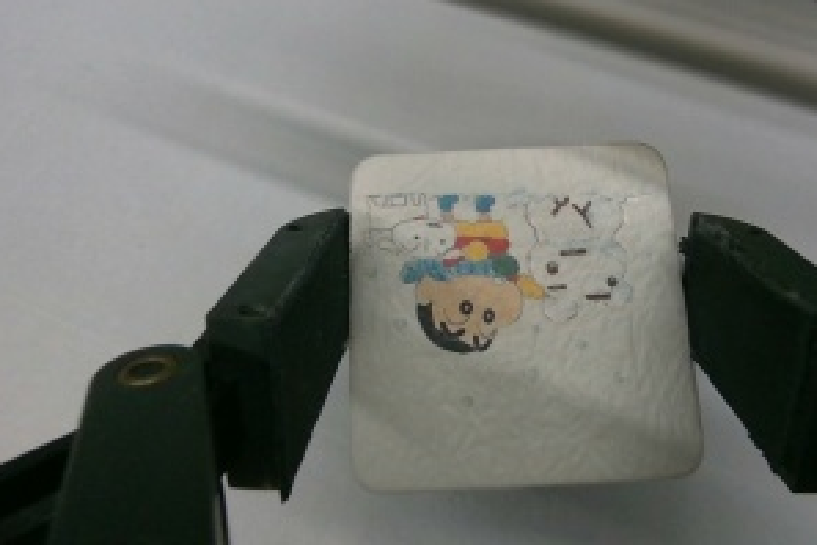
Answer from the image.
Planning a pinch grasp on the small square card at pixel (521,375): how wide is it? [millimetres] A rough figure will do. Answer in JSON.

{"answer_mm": 51}

